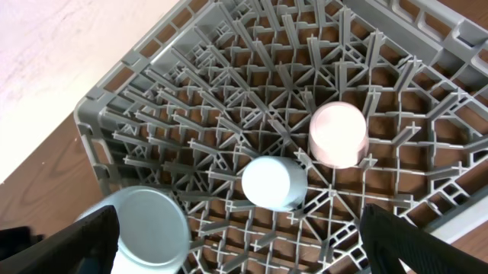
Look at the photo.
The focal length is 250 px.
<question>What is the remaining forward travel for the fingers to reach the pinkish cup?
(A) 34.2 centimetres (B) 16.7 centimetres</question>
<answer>B</answer>
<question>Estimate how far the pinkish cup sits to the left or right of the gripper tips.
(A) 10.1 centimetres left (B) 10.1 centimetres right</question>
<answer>B</answer>
